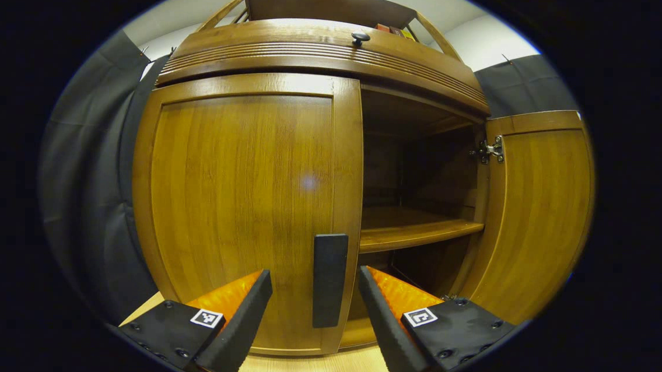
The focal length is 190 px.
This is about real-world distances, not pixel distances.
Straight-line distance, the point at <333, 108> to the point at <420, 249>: 47.6cm.
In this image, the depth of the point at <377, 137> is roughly 52.8cm.
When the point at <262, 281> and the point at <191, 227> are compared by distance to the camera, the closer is the point at <262, 281>.
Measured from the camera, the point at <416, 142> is 47.8cm away.
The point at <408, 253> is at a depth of 51.4cm.
